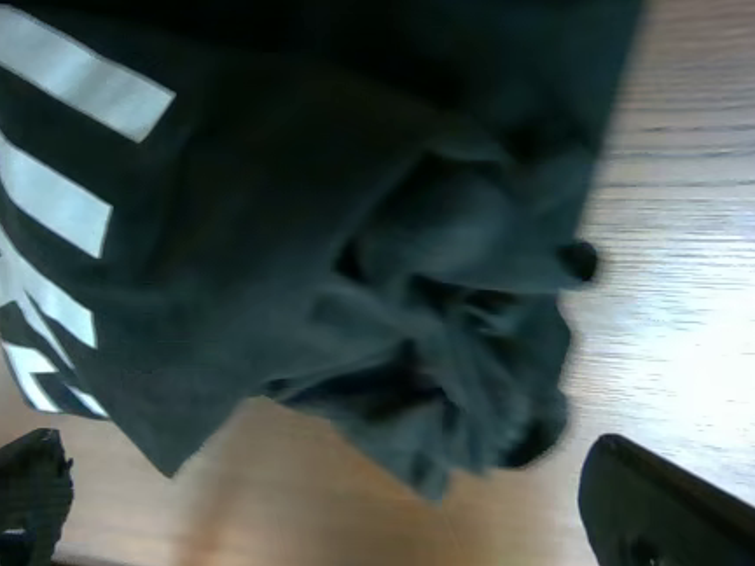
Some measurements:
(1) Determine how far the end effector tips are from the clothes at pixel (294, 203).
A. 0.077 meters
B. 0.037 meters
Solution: A
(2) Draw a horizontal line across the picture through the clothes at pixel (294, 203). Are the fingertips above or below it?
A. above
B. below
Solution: B
